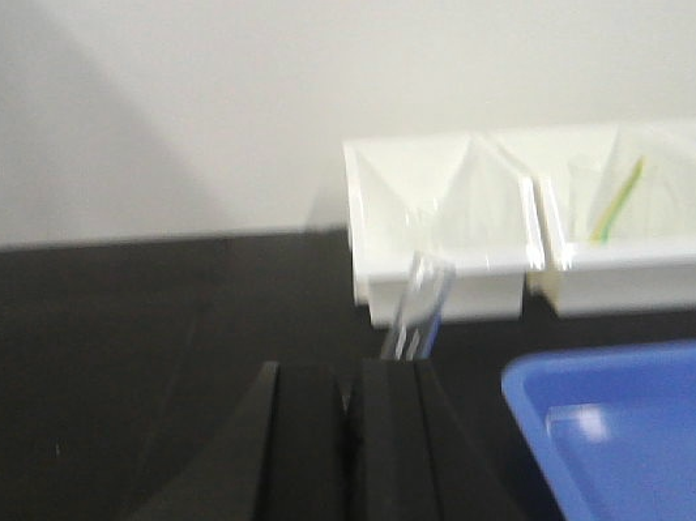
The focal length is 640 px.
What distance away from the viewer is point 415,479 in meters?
0.081

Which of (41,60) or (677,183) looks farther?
(41,60)

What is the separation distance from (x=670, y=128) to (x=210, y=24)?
517 millimetres

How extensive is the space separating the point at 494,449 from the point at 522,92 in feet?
1.579

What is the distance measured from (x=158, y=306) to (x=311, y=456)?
55.2 centimetres

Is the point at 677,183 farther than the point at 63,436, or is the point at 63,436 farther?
the point at 677,183

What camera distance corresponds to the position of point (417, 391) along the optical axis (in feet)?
0.330

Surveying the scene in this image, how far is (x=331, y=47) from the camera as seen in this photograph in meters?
0.720

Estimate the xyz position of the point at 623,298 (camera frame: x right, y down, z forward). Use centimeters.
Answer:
(23.3, 3.2, 54.2)

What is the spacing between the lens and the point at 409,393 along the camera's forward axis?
100mm

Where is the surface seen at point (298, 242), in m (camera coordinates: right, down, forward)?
(-0.058, -0.021, 0.748)

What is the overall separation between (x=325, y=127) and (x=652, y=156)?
0.352m

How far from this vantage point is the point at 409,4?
70.5cm

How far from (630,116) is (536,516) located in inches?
22.22

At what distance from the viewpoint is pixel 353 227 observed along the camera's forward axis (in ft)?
1.716

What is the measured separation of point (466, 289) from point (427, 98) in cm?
30.0

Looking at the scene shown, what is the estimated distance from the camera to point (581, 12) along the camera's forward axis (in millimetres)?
712

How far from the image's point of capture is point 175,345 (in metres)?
0.540

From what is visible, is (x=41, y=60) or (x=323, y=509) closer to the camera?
(x=323, y=509)

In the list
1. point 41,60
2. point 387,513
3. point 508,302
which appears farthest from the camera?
point 41,60

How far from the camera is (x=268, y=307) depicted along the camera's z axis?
59.4 centimetres

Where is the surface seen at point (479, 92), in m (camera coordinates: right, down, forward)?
(0.155, -0.197, 0.741)

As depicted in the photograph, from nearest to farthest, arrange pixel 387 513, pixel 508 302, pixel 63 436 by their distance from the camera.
pixel 387 513 < pixel 63 436 < pixel 508 302
